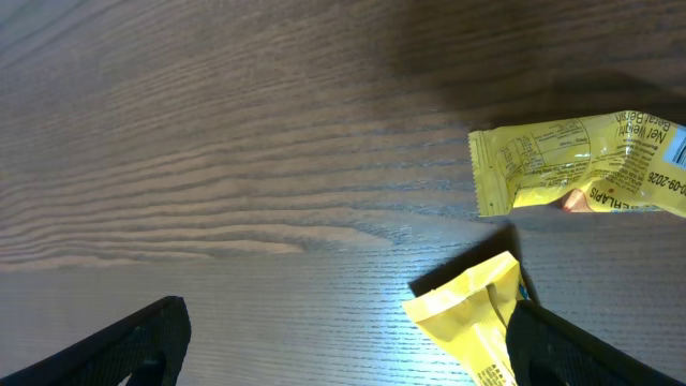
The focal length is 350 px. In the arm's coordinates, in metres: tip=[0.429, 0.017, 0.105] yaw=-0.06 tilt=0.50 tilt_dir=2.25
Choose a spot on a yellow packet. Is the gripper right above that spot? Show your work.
Yellow packet: pixel (608, 159)
Spot straight below the gripper: (411, 234)
Error right in the image ≈ 0.086 m
Error up in the image ≈ 0.043 m
Image right, in the arm's axes = (cos(yaw), sin(yaw)) = (cos(-0.06), sin(-0.06)) = (0.998, -0.060)
Image up, in the arm's axes = (-sin(yaw), cos(yaw)) = (0.060, 0.998)
Move = error right * image right + error up * image up = 0.086 * (0.998, -0.060) + 0.043 * (0.060, 0.998) = (0.088, 0.038) m
Target = tip + move = (0.429, 0.017) + (0.088, 0.038) = (0.517, 0.055) m
Distance to move = sqrt(0.088^2 + 0.038^2) = 0.096 m
Lined up (within 0.02 m)? 0.096 >= 0.02, so no
